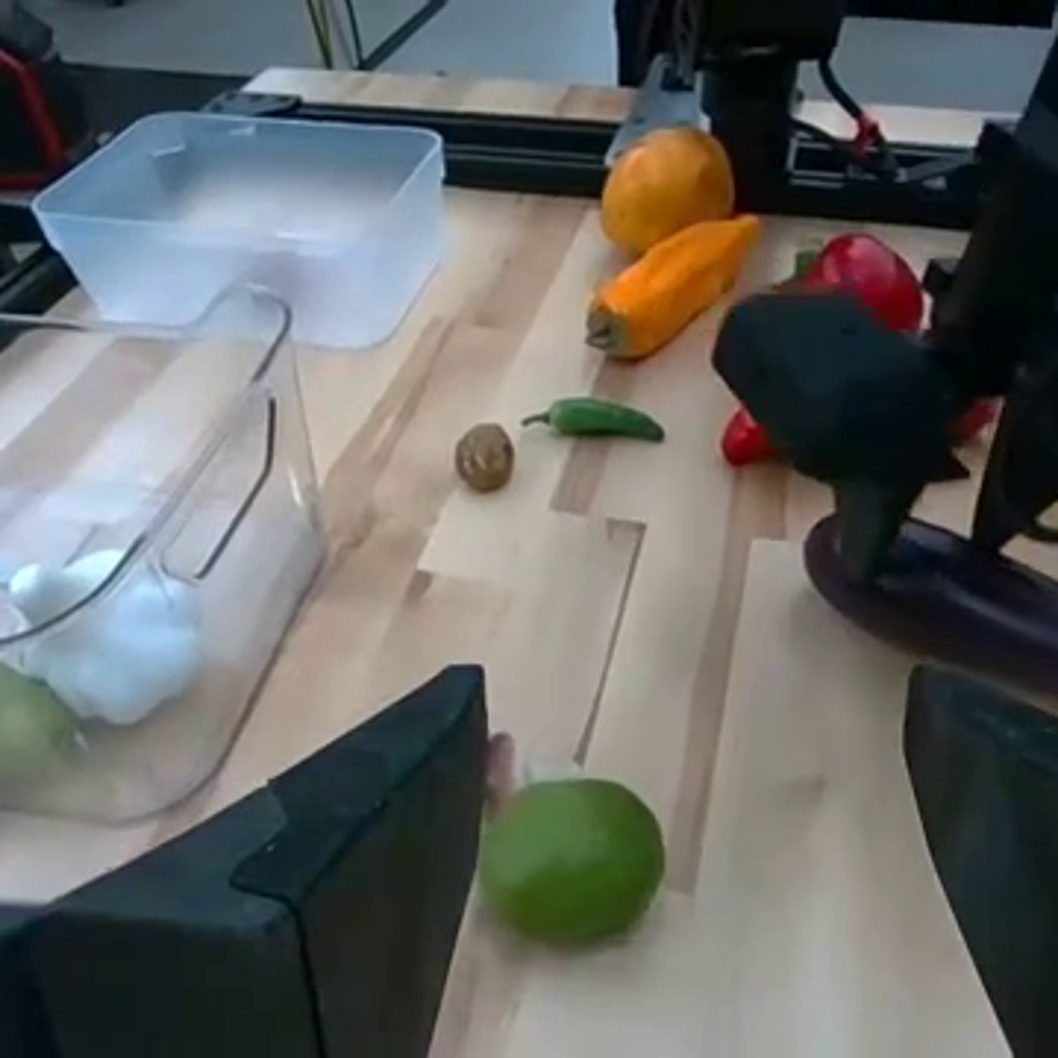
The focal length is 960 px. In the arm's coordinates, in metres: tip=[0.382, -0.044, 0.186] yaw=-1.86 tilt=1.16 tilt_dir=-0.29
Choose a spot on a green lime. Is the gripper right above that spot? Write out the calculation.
Green lime: at (577, 839)
Where the gripper would land: below the picture
Offset right in the picture ≈ -0.019 m
Offset up in the picture ≈ 0.067 m
Picture right, in the arm's axes = (cos(yaw), sin(yaw)) = (cos(-1.86), sin(-1.86)) = (-0.285, -0.958)
Picture up, in the arm's axes = (-sin(yaw), cos(yaw)) = (0.958, -0.285)
Move = offset right × picture right + offset up × picture up = -0.019 × (-0.285, -0.958) + 0.067 × (0.958, -0.285) = (0.070, -0.001) m
New position = tip + move = (0.382, -0.044) + (0.070, -0.001) = (0.452, -0.045) m
Length of the move = √(0.070² + (-0.001)²) = 0.070 m
Lined up (within 0.02 m)? 0.070 ≥ 0.02, so no
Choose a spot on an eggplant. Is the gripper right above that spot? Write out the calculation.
Eggplant: at (953, 603)
Where the gripper would land: below the picture
Offset right in the picture ≈ 0.110 m
Offset up in the picture ≈ 0.161 m
Picture right, in the arm's axes = (cos(yaw), sin(yaw)) = (cos(-1.86), sin(-1.86)) = (-0.285, -0.958)
Picture up, in the arm's axes = (-sin(yaw), cos(yaw)) = (0.958, -0.285)
Move = offset right × picture right + offset up × picture up = 0.110 × (-0.285, -0.958) + 0.161 × (0.958, -0.285) = (0.123, -0.151) m
New position = tip + move = (0.382, -0.044) + (0.123, -0.151) = (0.505, -0.195) m
Length of the move = √(0.123² + (-0.151)²) = 0.195 m
Lined up (within 0.02 m)? 0.195 ≥ 0.02, so no
